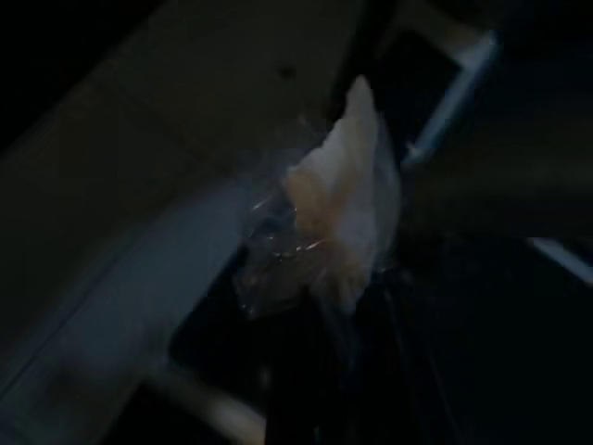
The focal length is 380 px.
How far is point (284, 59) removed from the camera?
85.1 cm
